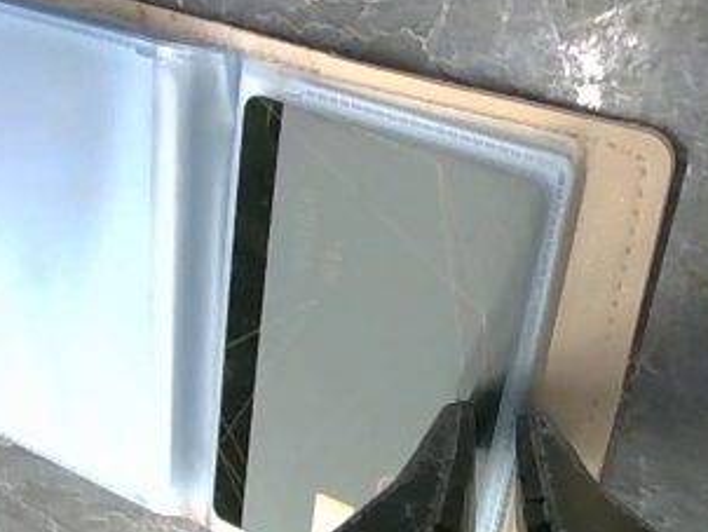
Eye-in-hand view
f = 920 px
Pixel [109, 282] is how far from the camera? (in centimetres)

18.9 centimetres

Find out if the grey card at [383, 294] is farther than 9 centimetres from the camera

yes

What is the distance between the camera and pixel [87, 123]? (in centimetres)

18.2 centimetres

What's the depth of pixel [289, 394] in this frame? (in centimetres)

17.7 centimetres

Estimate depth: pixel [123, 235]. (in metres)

0.184 metres

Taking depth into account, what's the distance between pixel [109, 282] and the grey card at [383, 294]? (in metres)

0.060 metres

